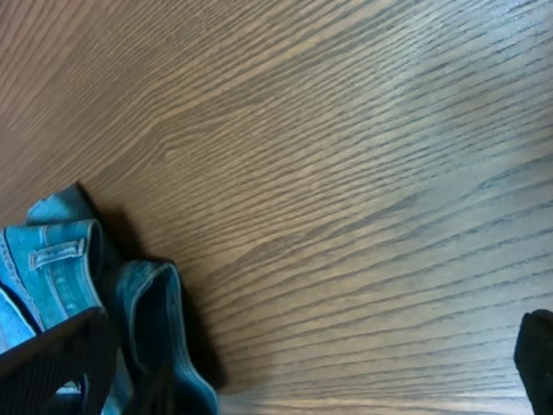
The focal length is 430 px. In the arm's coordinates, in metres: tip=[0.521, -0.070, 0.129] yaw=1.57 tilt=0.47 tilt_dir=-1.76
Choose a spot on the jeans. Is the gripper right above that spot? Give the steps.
Jeans: at (44, 270)
Spot straight below the gripper: (443, 162)
Offset right in the image ≈ -0.271 m
Offset up in the image ≈ -0.110 m
Image right, in the arm's axes = (cos(yaw), sin(yaw)) = (cos(1.57), sin(1.57)) = (0.001, 1.000)
Image up, in the arm's axes = (-sin(yaw), cos(yaw)) = (-1.000, 0.001)
Move = offset right * image right + offset up * image up = -0.271 * (0.001, 1.000) + (-0.110) * (-1.000, 0.001) = (0.110, -0.271) m
Target = tip + move = (0.521, -0.070) + (0.110, -0.271) = (0.631, -0.341) m
Distance to move = sqrt(0.110^2 + (-0.271)^2) = 0.292 m
Lined up (within 0.02 m)? 0.292 >= 0.02, so no
